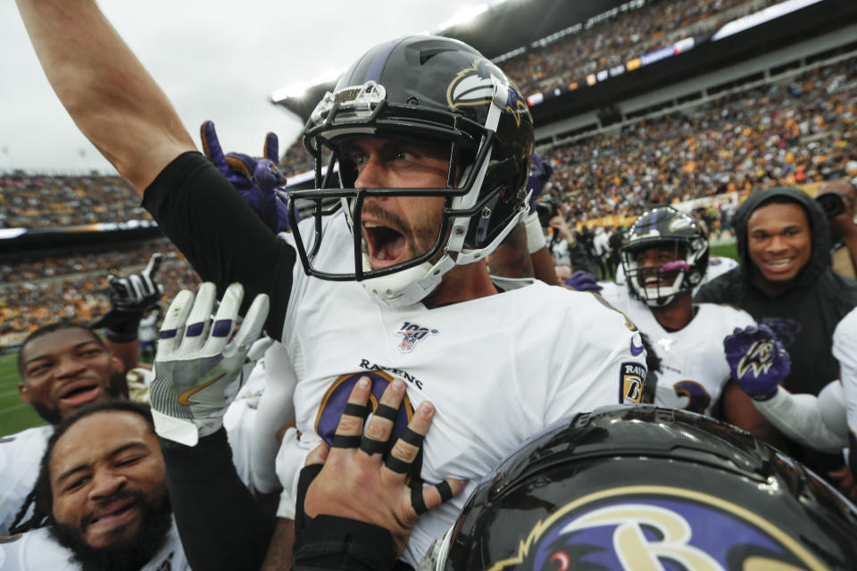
How long is the white football glove at column 203, row 360? In cm, please. Just the number.
Answer:
19.4
How long is the purple glove at column 253, row 177? In cm, please. Just the number.
Answer:
22.2
need width of the white football glove at column 203, row 360
In cm, please. Just the number.
Answer:
10.7
will need to grip the black football helmet at column 436, row 119, how wide is it
In cm, please. Just the number.
Answer:
27.3
